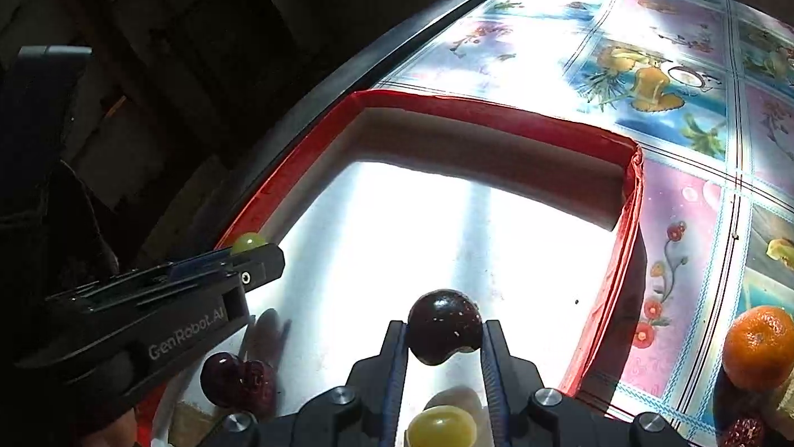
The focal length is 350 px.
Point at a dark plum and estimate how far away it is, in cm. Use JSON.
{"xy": [444, 319], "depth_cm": 11.7}
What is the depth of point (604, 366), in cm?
12.8
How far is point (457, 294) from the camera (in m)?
0.123
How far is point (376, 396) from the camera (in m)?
0.079
